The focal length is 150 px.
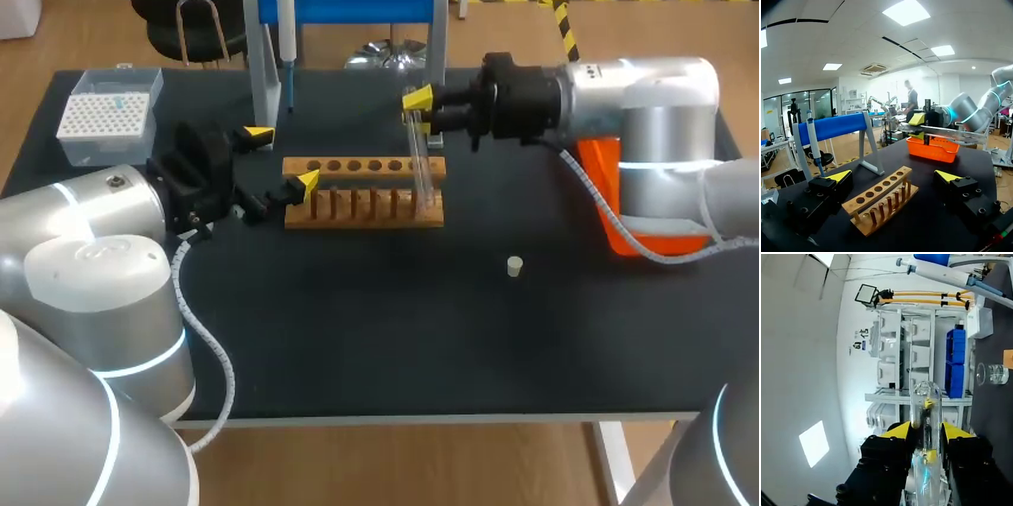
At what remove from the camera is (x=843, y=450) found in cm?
294.4

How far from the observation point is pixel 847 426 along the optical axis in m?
2.932

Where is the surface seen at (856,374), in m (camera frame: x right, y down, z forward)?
(-0.539, -0.094, 2.654)

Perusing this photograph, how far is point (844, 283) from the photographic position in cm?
247.3

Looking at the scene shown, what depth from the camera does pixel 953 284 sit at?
224 millimetres

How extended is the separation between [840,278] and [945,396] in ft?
9.096

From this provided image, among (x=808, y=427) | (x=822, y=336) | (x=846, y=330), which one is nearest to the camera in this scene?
(x=808, y=427)

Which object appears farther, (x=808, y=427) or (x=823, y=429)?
(x=823, y=429)

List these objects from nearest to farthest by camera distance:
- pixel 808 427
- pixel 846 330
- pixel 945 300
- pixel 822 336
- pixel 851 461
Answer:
pixel 945 300 → pixel 808 427 → pixel 822 336 → pixel 846 330 → pixel 851 461

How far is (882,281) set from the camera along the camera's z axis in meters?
2.266

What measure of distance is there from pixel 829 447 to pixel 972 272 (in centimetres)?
399.7

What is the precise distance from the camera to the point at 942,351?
7.202ft

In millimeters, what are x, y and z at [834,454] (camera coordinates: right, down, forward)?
(-1112, 1425, 2612)

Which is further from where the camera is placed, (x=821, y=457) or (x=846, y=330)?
(x=846, y=330)

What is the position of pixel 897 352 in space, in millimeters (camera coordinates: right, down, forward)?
(128, -334, 1839)

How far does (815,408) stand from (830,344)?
3.583 feet

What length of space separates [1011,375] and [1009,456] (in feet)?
0.771

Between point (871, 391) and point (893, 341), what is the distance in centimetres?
106.5

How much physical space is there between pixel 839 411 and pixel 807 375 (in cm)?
109.3

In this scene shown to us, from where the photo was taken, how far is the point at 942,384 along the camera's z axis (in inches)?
89.98

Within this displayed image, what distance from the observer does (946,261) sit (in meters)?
0.201

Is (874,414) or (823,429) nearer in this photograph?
(874,414)

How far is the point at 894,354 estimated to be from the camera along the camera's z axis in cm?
190.7
